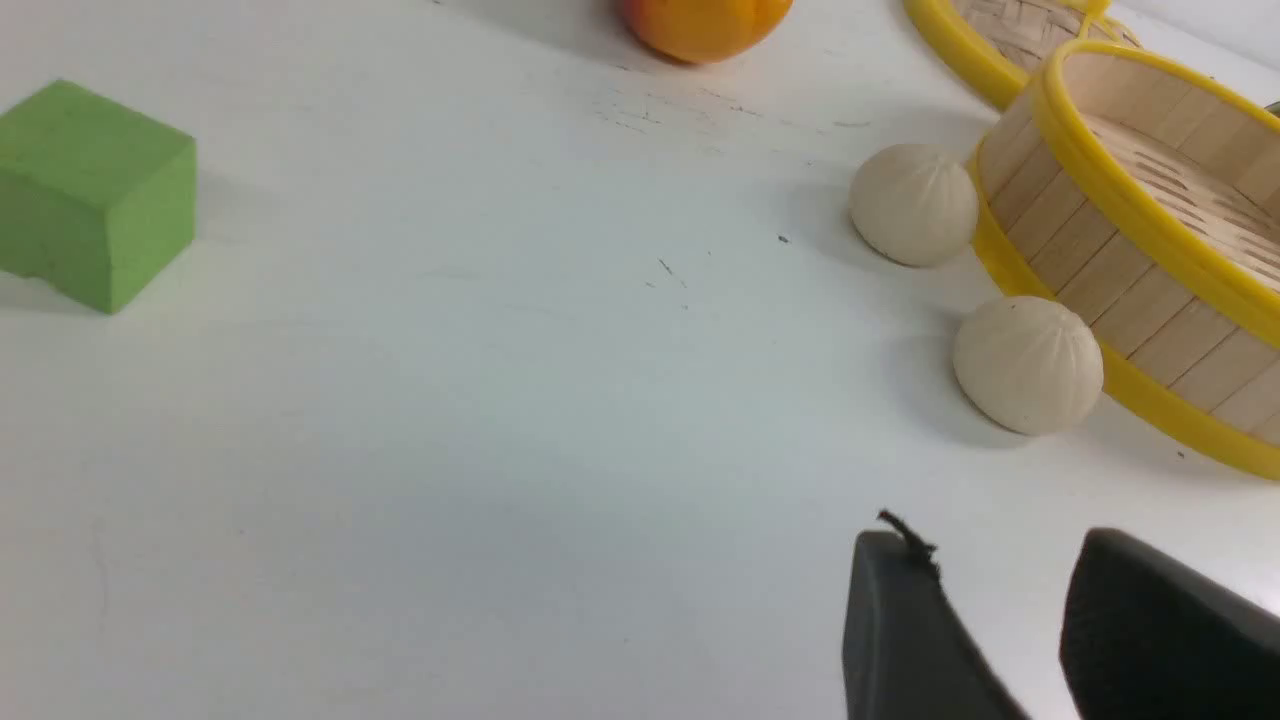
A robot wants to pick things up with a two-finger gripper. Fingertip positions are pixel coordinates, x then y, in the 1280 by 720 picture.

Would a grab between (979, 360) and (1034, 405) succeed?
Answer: No

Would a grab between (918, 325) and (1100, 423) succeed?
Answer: Yes

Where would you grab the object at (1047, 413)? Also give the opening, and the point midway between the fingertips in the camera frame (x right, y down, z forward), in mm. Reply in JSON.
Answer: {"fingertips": [[937, 319], [1080, 449]], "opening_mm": 65, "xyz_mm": [128, 4, 321]}

